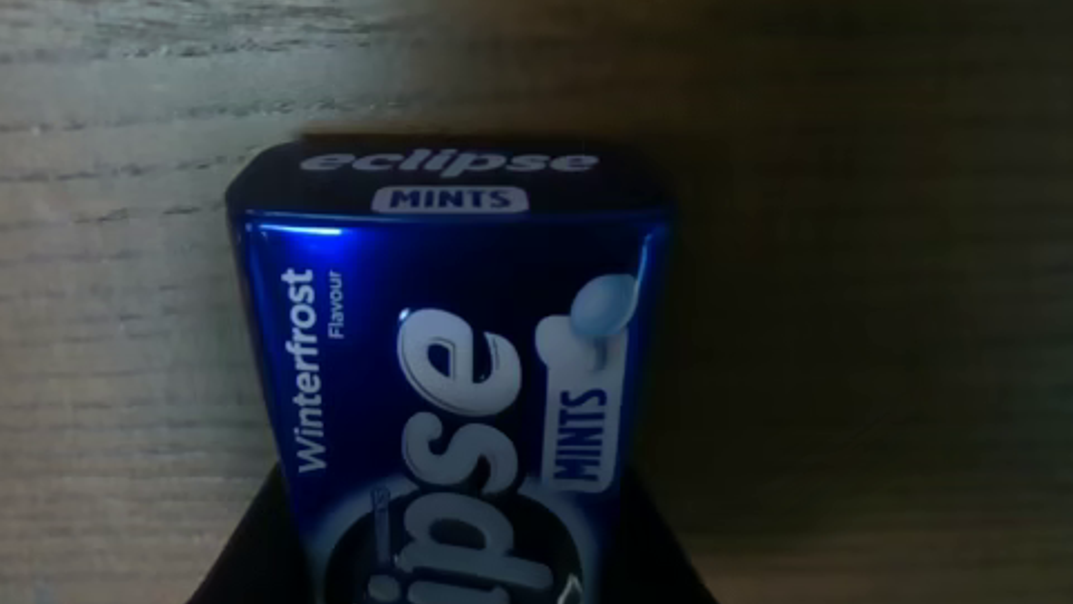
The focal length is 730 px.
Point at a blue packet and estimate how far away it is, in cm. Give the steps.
Position in the image: (449, 259)
Edges: (264, 386), (639, 386)
Apparent size = 639 - 264 = 375 px
Actual size ~ 3.2 cm
Depth = focal length * actual size / apparent size = 730 * 3.2 / 375 = 6.2 cm
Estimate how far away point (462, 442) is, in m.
0.063
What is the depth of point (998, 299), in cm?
8.5
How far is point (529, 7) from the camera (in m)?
0.072
